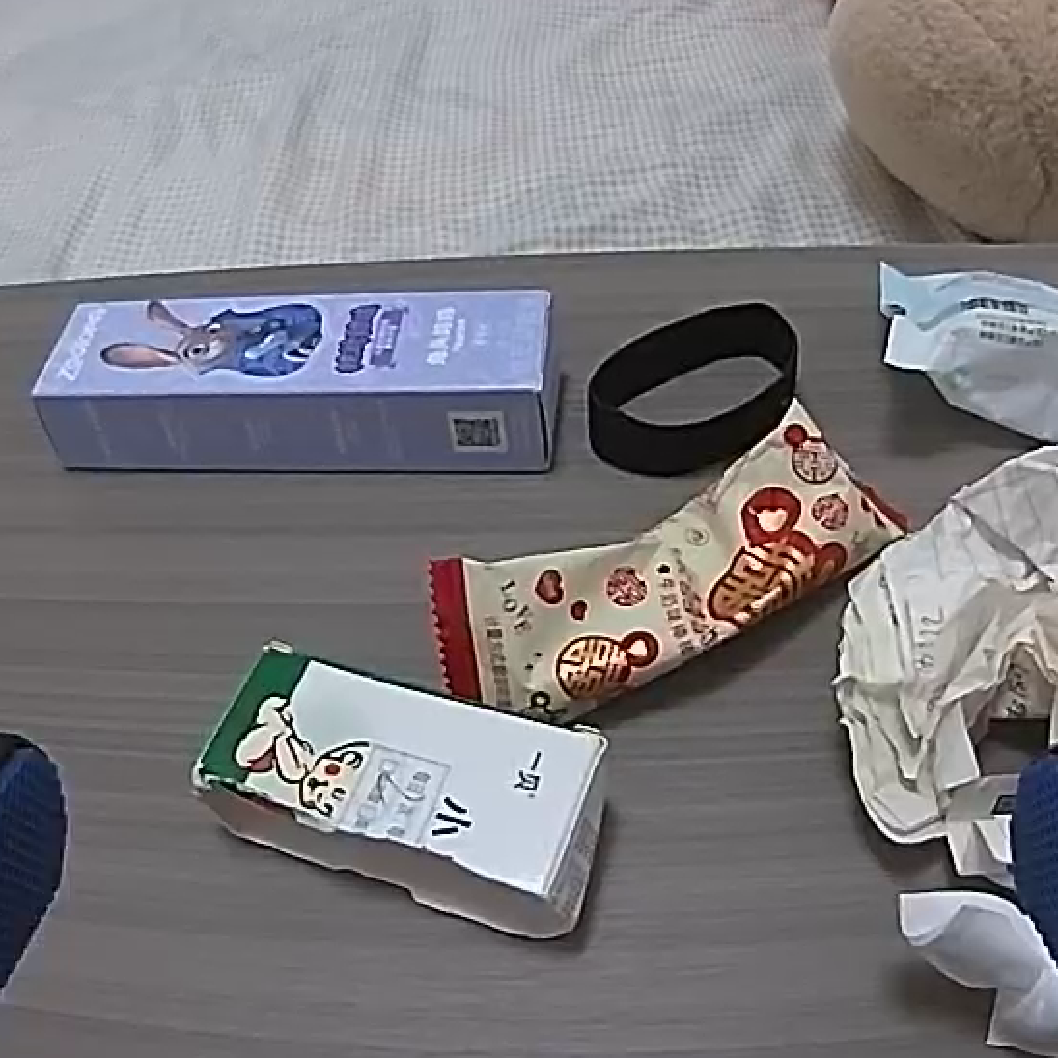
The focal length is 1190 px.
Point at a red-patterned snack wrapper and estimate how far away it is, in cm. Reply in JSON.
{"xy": [674, 574], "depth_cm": 27.4}
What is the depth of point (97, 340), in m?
0.338
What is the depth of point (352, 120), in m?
0.688
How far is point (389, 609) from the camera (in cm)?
29.9
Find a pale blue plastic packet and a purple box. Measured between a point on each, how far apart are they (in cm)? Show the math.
Pale blue plastic packet: pixel (1039, 338), depth ≈ 30.3 cm
Purple box: pixel (298, 381), depth ≈ 31.9 cm
Difference across the image ≈ 20.3 cm
Depth difference = 31.9 - 30.3 = 1.6 cm
Total distance = √(difference across the image² + depth difference²) = √(20.3² + 1.6²) = 20.4 cm
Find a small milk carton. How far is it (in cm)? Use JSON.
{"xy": [414, 794], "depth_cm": 22.8}
